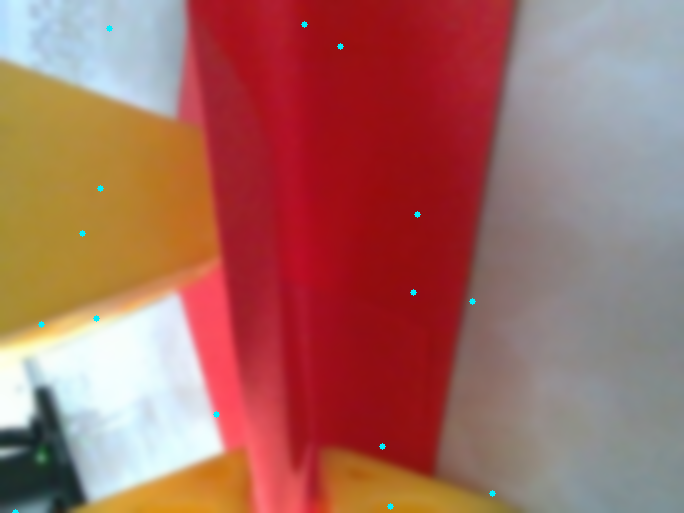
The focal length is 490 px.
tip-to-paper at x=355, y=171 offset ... 1.0 cm to the right; 5.4 cm up; 1.4 cm forward
